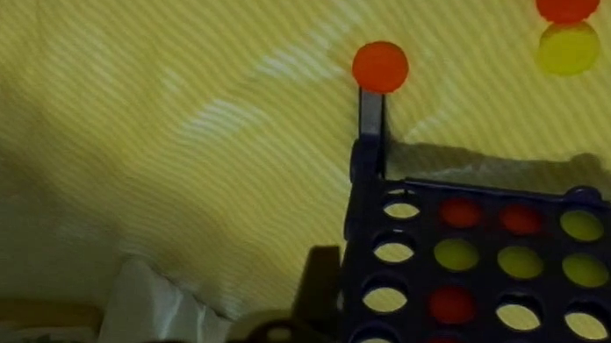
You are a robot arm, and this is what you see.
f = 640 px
Between the yellow bed cover at (x=183, y=130) and point (x=216, y=260), which is nearer the lens? Answer in a sentence.
In the comparison between point (x=216, y=260) and the yellow bed cover at (x=183, y=130), the closer to the camera is the yellow bed cover at (x=183, y=130).

depth from camera for the blue gameboard at (x=487, y=281)
Answer in a sentence.
The depth at the blue gameboard at (x=487, y=281) is 12.8 inches.

Where along the depth axis is point (x=242, y=301), counting from the camera? Answer in a sentence.
The camera sees point (x=242, y=301) at a depth of 22.5 inches.

How far apart, point to point, are the yellow bed cover at (x=183, y=130) and the blue gameboard at (x=487, y=281)? Answer in a sentence.
In the real scene, the yellow bed cover at (x=183, y=130) and the blue gameboard at (x=487, y=281) are separated by 8.9 inches, point to point.

Depth estimate for point (x=172, y=218), please. Answer in a sentence.
From the viewpoint of this photo, point (x=172, y=218) is 20.0 inches away.

